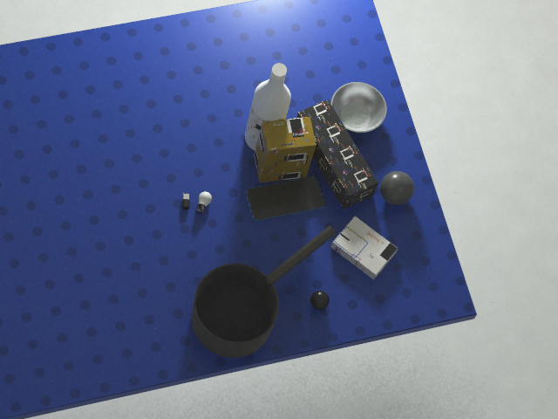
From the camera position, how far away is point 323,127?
363.8cm

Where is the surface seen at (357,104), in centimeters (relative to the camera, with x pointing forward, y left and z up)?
(374.4, -17.2, 22.9)

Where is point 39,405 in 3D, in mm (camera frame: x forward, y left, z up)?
(3389, 471, -385)

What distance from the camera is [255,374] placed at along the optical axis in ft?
14.41

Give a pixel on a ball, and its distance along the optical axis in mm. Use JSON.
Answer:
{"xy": [319, 300], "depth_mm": 3510}

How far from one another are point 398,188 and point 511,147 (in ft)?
4.00

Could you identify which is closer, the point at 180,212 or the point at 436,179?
the point at 180,212

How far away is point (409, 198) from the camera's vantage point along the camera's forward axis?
3.62 m

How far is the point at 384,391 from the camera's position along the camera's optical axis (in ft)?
14.49

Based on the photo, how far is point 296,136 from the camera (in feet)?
11.55

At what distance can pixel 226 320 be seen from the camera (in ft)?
11.50

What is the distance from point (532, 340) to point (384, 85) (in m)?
1.06

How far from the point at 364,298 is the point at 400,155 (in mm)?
343

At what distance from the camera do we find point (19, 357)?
3424 millimetres

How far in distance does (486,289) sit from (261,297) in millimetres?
1188

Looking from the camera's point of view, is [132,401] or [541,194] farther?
[541,194]

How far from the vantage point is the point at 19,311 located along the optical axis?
3.46 m

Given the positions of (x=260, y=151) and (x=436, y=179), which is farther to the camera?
(x=436, y=179)
